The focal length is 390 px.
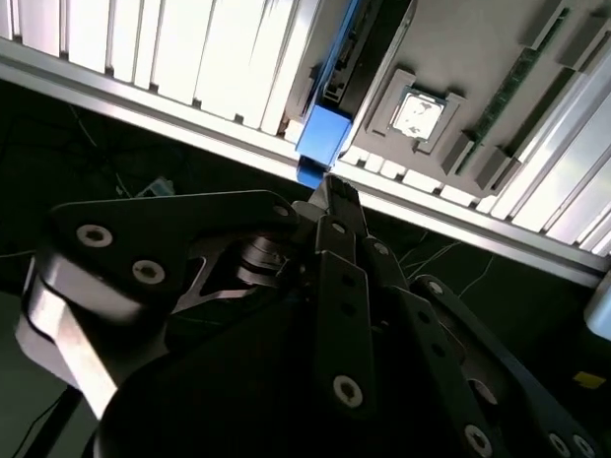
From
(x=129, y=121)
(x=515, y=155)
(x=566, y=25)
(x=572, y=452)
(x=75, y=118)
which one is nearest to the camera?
(x=572, y=452)

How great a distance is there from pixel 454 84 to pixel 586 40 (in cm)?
9.0

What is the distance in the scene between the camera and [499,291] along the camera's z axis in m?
1.493

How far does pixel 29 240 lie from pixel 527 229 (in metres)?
1.685

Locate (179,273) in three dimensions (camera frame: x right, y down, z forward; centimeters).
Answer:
(-2.5, 0.9, 7.7)

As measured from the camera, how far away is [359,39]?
0.173 meters

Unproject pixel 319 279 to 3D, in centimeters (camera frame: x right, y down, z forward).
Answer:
(0.3, 1.2, 9.1)

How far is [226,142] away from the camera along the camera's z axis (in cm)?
36.6

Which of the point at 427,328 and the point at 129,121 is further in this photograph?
the point at 129,121

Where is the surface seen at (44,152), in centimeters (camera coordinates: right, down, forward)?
(-87.2, -25.7, 128.3)

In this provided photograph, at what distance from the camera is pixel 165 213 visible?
9.1cm

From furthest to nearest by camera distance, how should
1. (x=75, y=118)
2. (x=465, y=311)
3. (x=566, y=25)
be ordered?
(x=75, y=118), (x=566, y=25), (x=465, y=311)

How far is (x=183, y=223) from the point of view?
91 millimetres

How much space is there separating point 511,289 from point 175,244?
1.637 metres

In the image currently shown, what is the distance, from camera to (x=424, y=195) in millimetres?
382

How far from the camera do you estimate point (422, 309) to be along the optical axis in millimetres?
98

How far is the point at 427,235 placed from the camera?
4.525ft

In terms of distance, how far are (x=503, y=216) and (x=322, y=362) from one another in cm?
37.4

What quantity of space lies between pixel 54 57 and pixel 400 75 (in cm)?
29.6

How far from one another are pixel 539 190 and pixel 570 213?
0.043 m

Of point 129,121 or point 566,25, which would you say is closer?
point 566,25

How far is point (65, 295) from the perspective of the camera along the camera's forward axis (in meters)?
0.072

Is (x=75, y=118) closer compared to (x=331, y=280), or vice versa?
(x=331, y=280)
